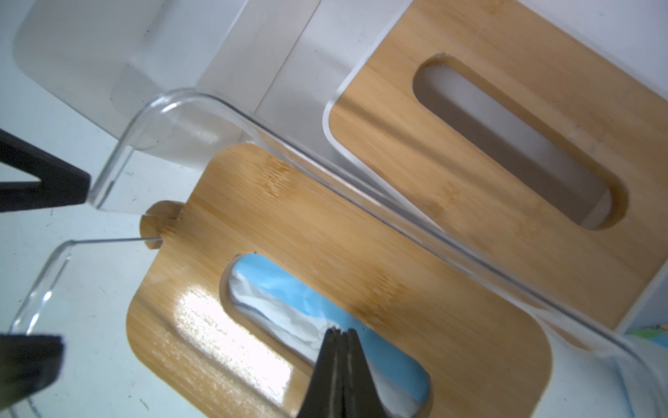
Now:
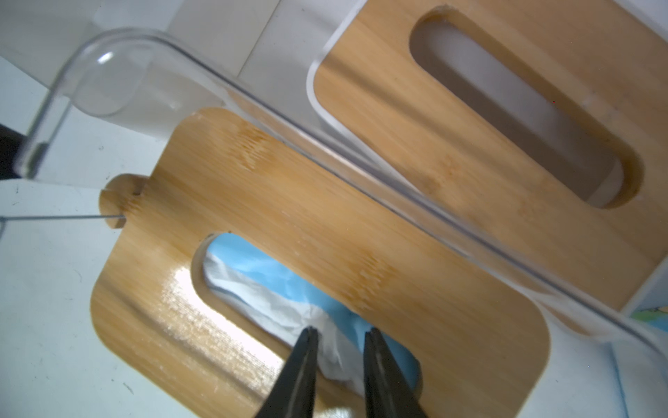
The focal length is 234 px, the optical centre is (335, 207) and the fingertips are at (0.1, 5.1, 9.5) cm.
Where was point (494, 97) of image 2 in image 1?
[491, 127]
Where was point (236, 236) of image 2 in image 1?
[260, 256]
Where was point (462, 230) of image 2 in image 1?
[465, 249]
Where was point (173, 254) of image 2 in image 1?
[203, 272]
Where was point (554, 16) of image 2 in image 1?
[539, 62]
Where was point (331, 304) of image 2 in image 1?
[346, 319]
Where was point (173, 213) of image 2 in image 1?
[205, 235]
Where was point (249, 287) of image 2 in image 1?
[271, 303]
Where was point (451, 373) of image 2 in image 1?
[458, 384]
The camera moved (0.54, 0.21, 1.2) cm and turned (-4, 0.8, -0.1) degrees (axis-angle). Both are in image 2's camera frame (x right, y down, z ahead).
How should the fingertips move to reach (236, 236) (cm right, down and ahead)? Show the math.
Match in image 1: (260, 256)
Lens distortion: small
Corrected for the turn = (260, 256) rotated by (4, -0.8, 0.1) degrees = (257, 239)
Shift in x = 257 − 236 = 21 px
Pixels from centre = 257 − 335 = -78 px
Depth = (focal length × move right − pixels from centre × move ahead) ÷ shift = (234 × 0.54 − (-78) × 1.2) ÷ 21 = (126.36 − (-93.6)) ÷ 21 = 219.96 ÷ 21 = 10.5 cm
Right of the camera = (x − centre x) × depth ÷ focal length = (236 − 335) × 10.5 ÷ 234 = -4.4 cm
Down from the camera = (y − centre y) × depth ÷ focal length = (236 − 207) × 10.5 ÷ 234 = 1.3 cm
From the fingertips = (right, down, depth) − fingertips = (-4.4, 1.3, 10.5) − (0.1, 5.1, 9.5) = (-4.5, -3.8, 1.0) cm
Between the fingers? no
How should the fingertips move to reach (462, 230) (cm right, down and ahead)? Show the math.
Match in image 1: (465, 249)
Lens distortion: small
Corrected for the turn = (465, 249) rotated by (4, -0.8, 0.1) degrees = (459, 232)
Shift in x = 459 − 462 = -3 px, too small to triangulate
Estimated depth ≈ 10.5 cm
Right of the camera = (x − centre x) × depth ÷ focal length = (462 − 335) × 10.5 ÷ 234 = 5.7 cm
Down from the camera = (y − centre y) × depth ÷ focal length = (230 − 207) × 10.5 ÷ 234 = 1.0 cm
From the fingertips = (right, down, depth) − fingertips = (5.7, 1.0, 10.5) − (0.1, 5.1, 9.5) = (5.6, -4.1, 1.0) cm
Between the fingers? no
